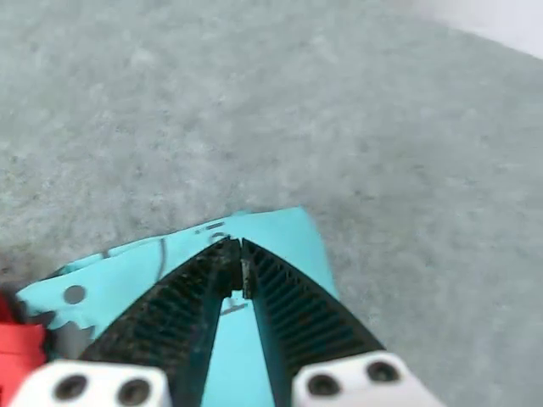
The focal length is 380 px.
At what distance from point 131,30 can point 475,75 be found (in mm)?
284

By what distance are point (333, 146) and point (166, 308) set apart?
0.218 m

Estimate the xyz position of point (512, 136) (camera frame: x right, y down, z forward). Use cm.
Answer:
(21.3, -5.4, 33.6)

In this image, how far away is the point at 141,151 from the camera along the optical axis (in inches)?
9.84

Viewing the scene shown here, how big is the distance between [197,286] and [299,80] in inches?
8.66

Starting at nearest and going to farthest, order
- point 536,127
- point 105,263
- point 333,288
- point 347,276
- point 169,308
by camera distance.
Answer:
point 169,308, point 105,263, point 333,288, point 347,276, point 536,127

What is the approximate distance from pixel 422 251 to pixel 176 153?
0.195m

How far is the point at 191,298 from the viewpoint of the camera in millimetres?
103

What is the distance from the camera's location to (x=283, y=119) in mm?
282

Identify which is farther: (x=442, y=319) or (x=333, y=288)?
(x=442, y=319)

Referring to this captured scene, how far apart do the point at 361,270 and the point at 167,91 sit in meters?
0.185

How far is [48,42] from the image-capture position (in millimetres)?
247

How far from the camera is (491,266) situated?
30.8cm

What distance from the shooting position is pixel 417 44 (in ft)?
1.078

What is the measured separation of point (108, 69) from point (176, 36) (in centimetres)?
5.2

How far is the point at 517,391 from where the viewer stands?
0.961ft

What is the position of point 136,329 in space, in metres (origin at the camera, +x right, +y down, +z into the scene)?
(-0.030, 0.030, 0.089)

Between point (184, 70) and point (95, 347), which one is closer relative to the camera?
point (95, 347)

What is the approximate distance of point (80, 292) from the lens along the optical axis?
8.00 inches

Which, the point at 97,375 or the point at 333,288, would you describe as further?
the point at 333,288

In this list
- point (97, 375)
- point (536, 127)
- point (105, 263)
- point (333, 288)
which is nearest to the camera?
point (97, 375)

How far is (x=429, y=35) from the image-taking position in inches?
13.13

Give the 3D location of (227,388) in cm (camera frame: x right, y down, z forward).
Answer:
(-2.2, 10.7, 21.8)
